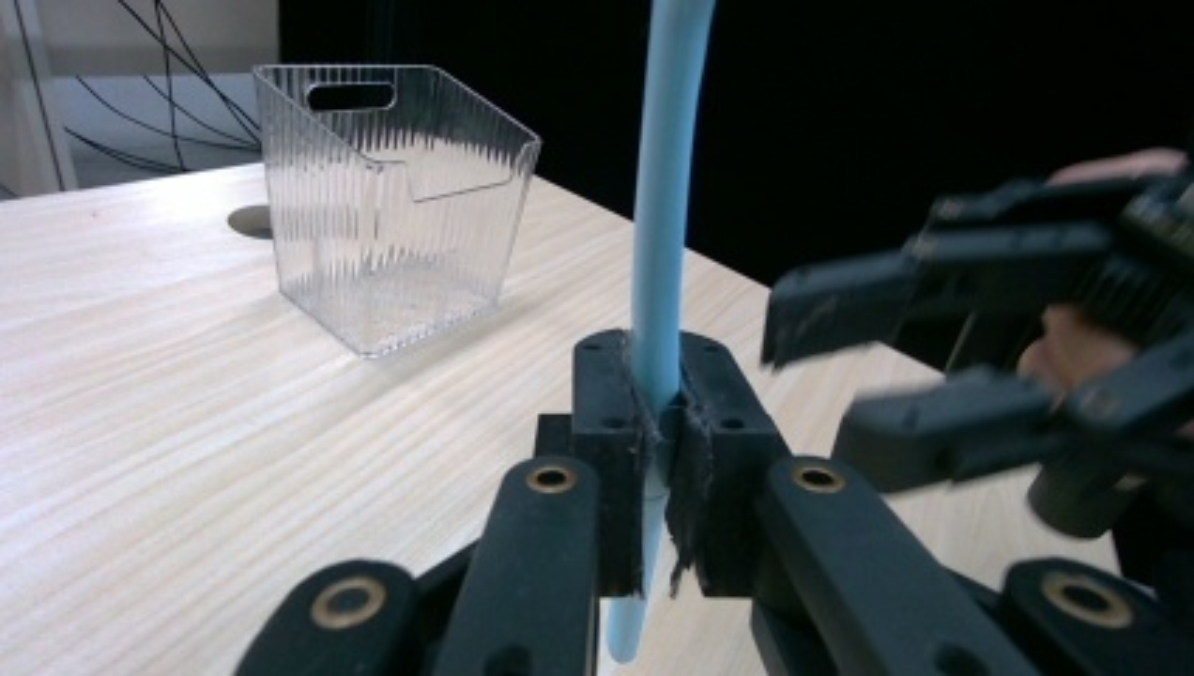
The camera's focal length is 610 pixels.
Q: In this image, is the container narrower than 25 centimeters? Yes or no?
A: Yes.
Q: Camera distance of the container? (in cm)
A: 28.1
